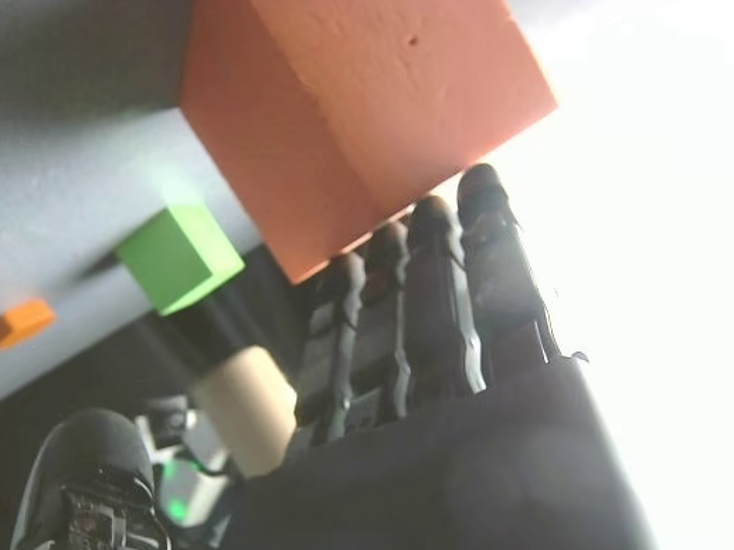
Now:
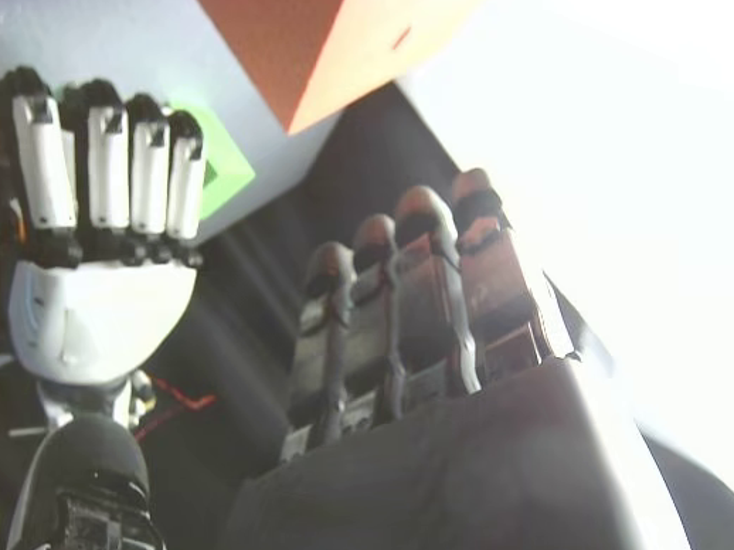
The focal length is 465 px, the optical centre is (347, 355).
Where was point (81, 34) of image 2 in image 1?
[99, 174]
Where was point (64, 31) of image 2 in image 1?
[84, 174]
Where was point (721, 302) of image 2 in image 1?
[660, 371]
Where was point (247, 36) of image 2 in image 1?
[263, 207]
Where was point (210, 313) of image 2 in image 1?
[180, 361]
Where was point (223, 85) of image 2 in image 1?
[216, 184]
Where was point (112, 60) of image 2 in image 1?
[122, 186]
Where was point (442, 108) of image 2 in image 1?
hidden
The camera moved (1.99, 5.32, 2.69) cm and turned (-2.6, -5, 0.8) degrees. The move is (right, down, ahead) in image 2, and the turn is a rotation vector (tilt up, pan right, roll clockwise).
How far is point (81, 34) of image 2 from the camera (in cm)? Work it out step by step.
Same point in image 1: (99, 174)
Lens distortion: small
Corrected for the turn = (99, 174) rotated by (2.6, 5, -0.8) degrees = (142, 161)
Disparity in y = 161 - 34 = 127 px
Pixels from centre = 161 - 355 = -194 px
Depth = (focal length × move down - pixels from centre × move ahead) / disparity = (465 × 5.32 - (-194) × 2.69) / 127 = (2473.8 - (-521.86)) / 127 = 2995.66 / 127 = 23.6 cm
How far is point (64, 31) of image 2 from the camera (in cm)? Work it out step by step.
Same point in image 1: (84, 174)
Lens distortion: small
Corrected for the turn = (84, 174) rotated by (2.6, 5, -0.8) degrees = (128, 161)
Disparity in y = 161 - 31 = 130 px
Pixels from centre = 161 - 355 = -194 px
Depth = (focal length × move down - pixels from centre × move ahead) / disparity = (465 × 5.32 - (-194) × 2.69) / 130 = (2473.8 - (-521.86)) / 130 = 2995.66 / 130 = 23.0 cm
